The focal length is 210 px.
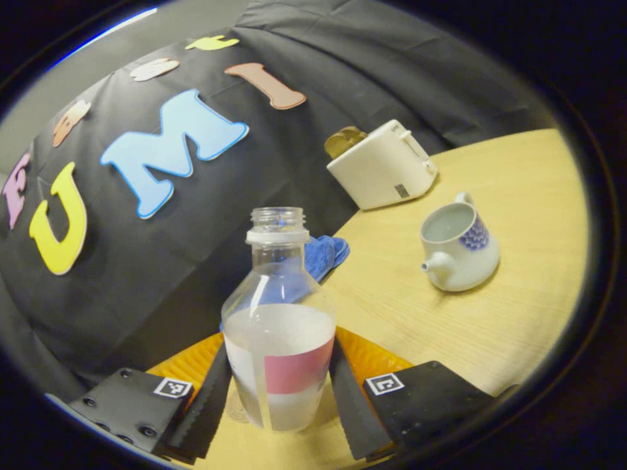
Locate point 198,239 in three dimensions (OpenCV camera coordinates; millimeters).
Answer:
(-275, 11, 445)

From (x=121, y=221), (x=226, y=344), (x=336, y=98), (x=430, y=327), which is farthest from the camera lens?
(x=336, y=98)

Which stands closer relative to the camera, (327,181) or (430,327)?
(430,327)

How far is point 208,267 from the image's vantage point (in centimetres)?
45.6

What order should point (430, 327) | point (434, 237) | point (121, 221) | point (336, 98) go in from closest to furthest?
point (430, 327) < point (434, 237) < point (121, 221) < point (336, 98)

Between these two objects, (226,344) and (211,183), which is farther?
(211,183)

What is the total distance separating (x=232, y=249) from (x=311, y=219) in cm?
22.3

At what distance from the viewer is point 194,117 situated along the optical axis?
0.42 meters

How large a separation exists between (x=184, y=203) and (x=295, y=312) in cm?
47.3

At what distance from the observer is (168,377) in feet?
0.18

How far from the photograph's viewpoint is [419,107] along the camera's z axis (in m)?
0.44

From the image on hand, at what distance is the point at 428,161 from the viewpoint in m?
0.36

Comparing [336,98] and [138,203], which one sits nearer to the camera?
[138,203]

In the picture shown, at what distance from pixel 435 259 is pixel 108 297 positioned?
28.30 inches

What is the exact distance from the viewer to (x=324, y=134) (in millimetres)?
570

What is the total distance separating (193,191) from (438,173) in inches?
23.93

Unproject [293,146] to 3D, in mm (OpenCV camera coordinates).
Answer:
(-46, -279, 531)

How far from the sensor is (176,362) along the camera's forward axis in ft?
0.23

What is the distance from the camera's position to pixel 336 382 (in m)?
0.09

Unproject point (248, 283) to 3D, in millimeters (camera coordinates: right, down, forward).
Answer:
(-32, 28, 97)

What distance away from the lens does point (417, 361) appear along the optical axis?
5.44 inches

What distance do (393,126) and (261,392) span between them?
1.524 feet

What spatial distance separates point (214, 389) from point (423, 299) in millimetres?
225
